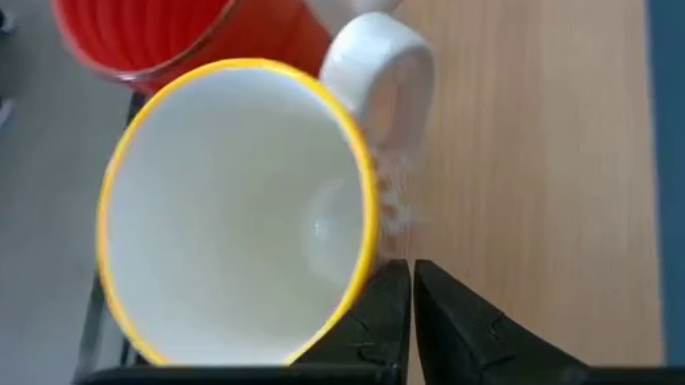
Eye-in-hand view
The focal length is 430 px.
viewer distance to the yellow lip at (243,212) ... 13.6 cm
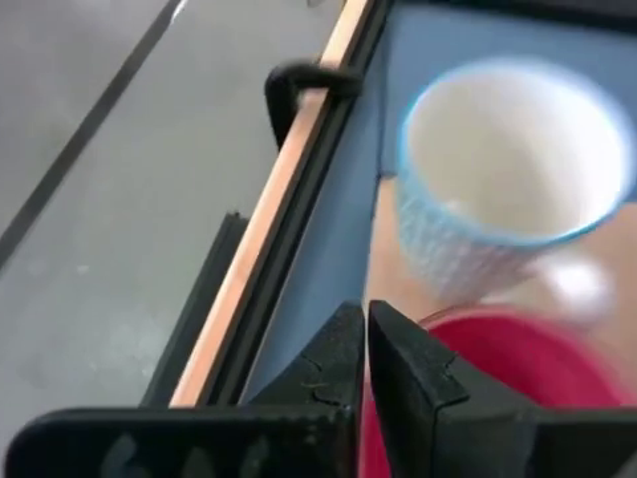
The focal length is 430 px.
viewer distance to the patterned white mug at (508,167) ... 14.3 cm
